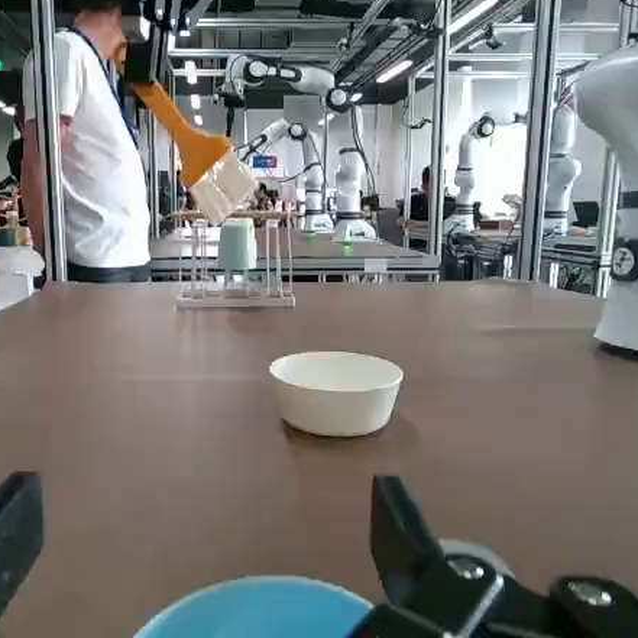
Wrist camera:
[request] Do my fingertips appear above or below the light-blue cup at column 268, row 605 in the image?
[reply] above
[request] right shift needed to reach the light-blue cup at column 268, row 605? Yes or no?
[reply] yes
